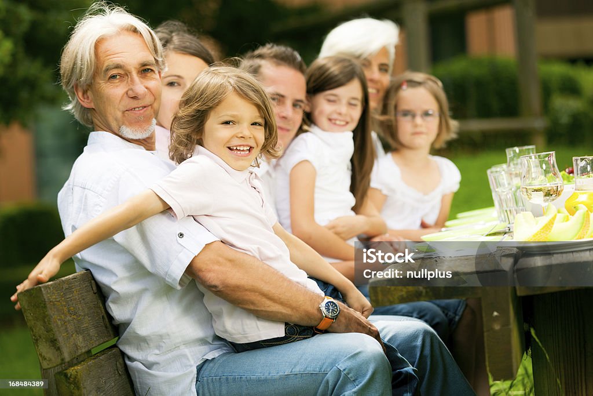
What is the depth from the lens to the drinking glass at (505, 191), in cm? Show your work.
Edges: (494, 166), (512, 224)
True size across the line of sight ≈ 23.7 cm
Apparent size = √((512 - 494)² + (224 - 166)²) = 61 px
Focal length ≈ 1450 px
Depth = focal length · true size / apparent size = 1450 · 23.7 / 61 = 563.4 cm
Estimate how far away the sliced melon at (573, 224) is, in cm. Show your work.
Edges: (552, 227), (590, 226)
True size across the line of sight ≈ 10.6 cm
Apparent size = √((590 - 552)² + (227 - 226)²) = 38 px
Depth = focal length · true size / apparent size = 1450 · 10.6 / 38 = 404.5 cm
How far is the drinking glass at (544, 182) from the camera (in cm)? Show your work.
Edges: (543, 152), (543, 214)
True size across the line of sight ≈ 20.2 cm
Apparent size = 214 - 152 = 62 px
Depth = focal length · true size / apparent size = 1450 · 20.2 / 62 = 472.4 cm
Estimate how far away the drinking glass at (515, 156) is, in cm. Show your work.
Edges: (505, 152), (536, 152)
True size across the line of sight ≈ 12.3 cm
Apparent size = 536 - 505 = 31 px
Depth = focal length · true size / apparent size = 1450 · 12.3 / 31 = 575.3 cm
